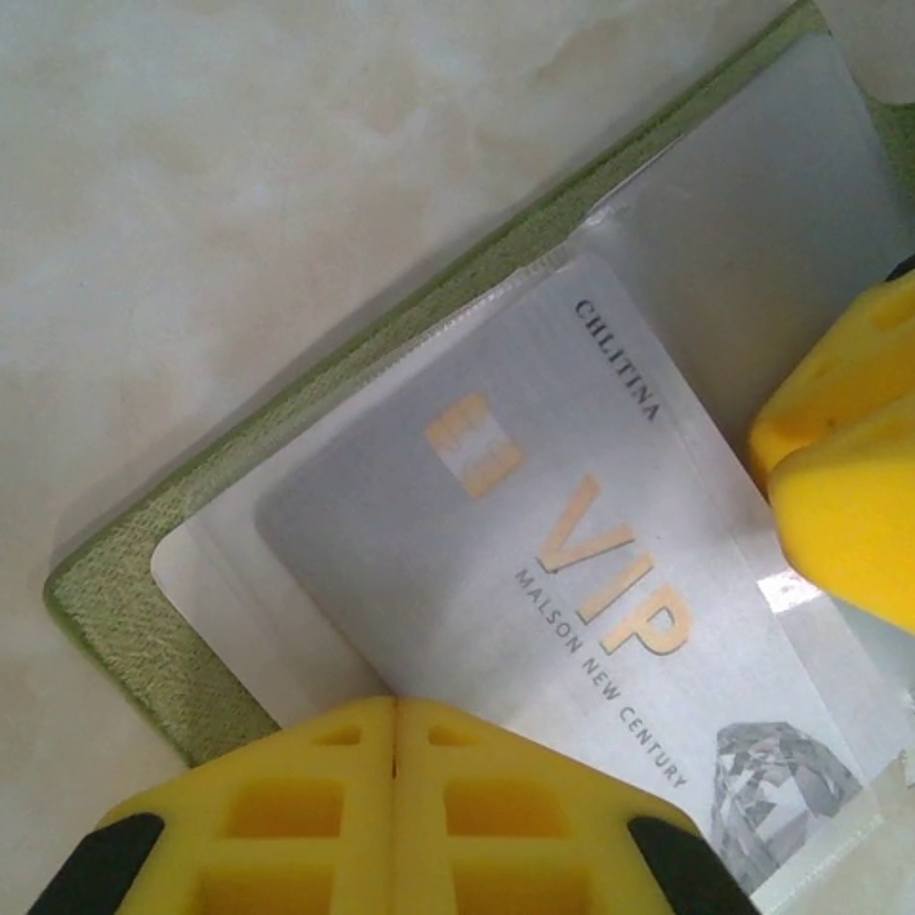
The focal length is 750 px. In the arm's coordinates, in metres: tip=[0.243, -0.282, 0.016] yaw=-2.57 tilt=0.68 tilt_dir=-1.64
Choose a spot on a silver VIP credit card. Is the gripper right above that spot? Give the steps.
Silver VIP credit card: pixel (553, 572)
Spot straight below the gripper: (382, 730)
Error right in the picture ~ 0.019 m
Error up in the picture ~ 0.021 m
Picture right, in the arm's axes = (cos(yaw), sin(yaw)) = (cos(-2.57), sin(-2.57)) = (-0.841, -0.541)
Picture up, in the arm's axes = (-sin(yaw), cos(yaw)) = (0.541, -0.841)
Move = error right * picture right + error up * picture up = 0.019 * (-0.841, -0.541) + 0.021 * (0.541, -0.841) = (-0.005, -0.028) m
Target = tip + move = (0.243, -0.282) + (-0.005, -0.028) = (0.238, -0.310) m
Distance to move = sqrt((-0.005)**2 + (-0.028)**2) = 0.028 m
Lined up (within 0.02 m)? 0.028 >= 0.02, so no
